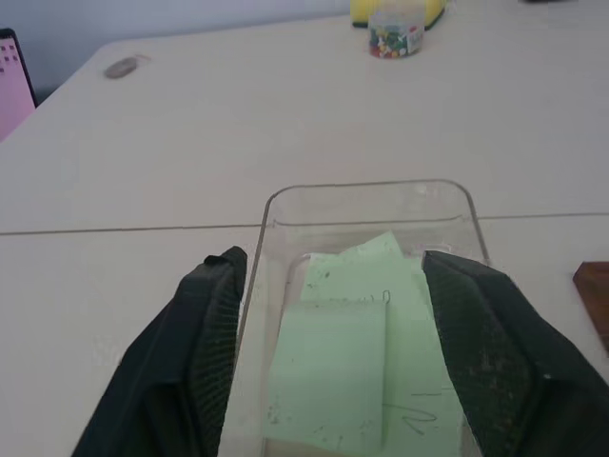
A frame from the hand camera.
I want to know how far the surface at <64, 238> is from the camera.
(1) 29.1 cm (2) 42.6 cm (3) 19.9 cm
1

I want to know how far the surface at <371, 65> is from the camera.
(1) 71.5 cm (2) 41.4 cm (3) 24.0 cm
2

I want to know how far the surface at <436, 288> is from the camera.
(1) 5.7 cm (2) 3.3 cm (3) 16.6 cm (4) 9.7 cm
4

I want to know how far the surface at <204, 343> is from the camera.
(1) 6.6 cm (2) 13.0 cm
1

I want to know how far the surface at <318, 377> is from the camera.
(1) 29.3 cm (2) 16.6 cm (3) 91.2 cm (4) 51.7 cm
2

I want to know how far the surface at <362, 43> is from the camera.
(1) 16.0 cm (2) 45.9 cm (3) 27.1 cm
2

